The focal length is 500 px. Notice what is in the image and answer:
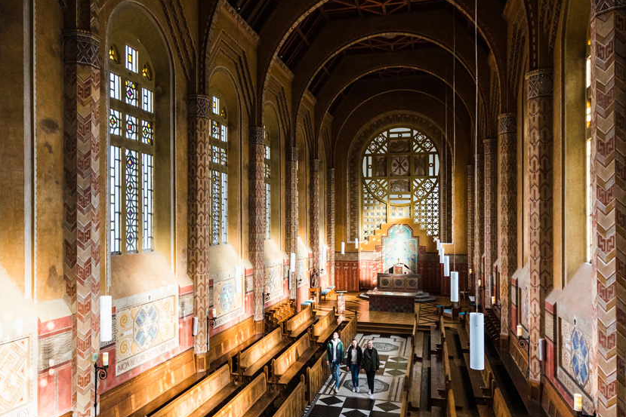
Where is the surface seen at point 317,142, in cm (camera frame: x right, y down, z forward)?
(14, -309, 2414)

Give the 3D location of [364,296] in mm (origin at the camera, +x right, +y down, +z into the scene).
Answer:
(2622, 4650, 26404)

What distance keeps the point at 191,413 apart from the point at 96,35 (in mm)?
6908

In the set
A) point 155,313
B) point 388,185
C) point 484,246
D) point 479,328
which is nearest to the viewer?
point 479,328

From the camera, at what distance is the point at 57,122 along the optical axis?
24.8 ft

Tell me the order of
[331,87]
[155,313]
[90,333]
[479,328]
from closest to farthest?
[479,328] → [90,333] → [155,313] → [331,87]

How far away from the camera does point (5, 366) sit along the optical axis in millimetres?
6348

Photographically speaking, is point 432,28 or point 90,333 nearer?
point 90,333

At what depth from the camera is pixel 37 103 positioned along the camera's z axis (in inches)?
280

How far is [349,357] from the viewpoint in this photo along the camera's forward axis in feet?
44.3

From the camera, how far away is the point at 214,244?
46.3 feet

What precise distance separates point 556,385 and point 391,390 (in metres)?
5.09

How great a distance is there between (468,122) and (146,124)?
65.4 feet

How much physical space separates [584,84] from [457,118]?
1796 centimetres

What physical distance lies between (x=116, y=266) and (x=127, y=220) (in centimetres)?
106

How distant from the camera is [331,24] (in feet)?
65.2

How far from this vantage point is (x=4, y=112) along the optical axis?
6866 millimetres

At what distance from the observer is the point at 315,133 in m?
24.3

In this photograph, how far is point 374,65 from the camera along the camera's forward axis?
23.1m

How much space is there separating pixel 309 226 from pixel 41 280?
56.9 feet

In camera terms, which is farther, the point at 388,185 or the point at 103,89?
the point at 388,185

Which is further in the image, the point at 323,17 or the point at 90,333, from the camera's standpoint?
the point at 323,17

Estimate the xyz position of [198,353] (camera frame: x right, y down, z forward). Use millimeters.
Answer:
(-2729, 3470, 11573)
